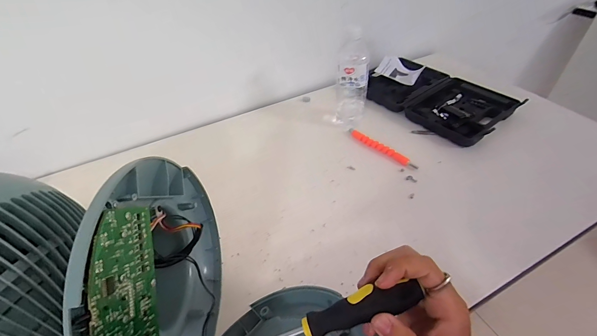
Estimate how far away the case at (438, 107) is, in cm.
72.0
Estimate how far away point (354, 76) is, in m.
0.606
